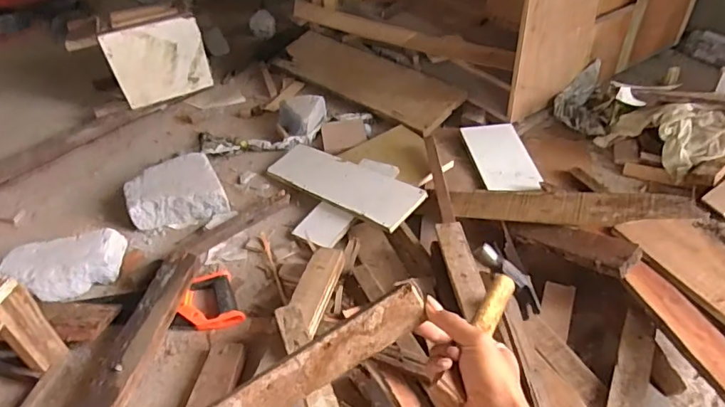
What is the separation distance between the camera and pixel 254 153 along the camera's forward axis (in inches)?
51.22

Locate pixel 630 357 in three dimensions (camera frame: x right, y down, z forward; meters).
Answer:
(0.407, 0.234, 0.771)

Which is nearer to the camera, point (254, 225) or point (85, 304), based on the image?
point (85, 304)

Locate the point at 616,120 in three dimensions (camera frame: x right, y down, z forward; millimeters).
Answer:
(624, -204, 1248)

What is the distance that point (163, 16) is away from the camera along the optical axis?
4.665 ft

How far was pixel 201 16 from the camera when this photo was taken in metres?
2.002

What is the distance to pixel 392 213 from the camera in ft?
3.529

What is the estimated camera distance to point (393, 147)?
1221 mm

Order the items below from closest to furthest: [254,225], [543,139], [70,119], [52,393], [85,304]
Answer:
[52,393] → [85,304] → [254,225] → [543,139] → [70,119]

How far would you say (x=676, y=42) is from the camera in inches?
61.03

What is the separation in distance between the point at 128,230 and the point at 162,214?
81mm

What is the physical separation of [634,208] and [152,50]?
126.6cm

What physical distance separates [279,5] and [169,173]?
3.673 ft

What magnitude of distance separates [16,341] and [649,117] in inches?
52.56

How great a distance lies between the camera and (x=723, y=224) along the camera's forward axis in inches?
40.26

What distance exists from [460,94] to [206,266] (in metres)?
0.832

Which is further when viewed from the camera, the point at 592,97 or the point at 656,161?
the point at 592,97

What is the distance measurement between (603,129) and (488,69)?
1.223 ft

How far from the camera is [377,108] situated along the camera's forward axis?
1387mm

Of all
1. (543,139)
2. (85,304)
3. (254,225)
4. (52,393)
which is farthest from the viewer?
(543,139)

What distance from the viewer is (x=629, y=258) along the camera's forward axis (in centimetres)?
82.7

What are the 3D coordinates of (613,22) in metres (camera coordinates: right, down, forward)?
(0.658, -0.475, 1.331)

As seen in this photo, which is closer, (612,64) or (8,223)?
(8,223)
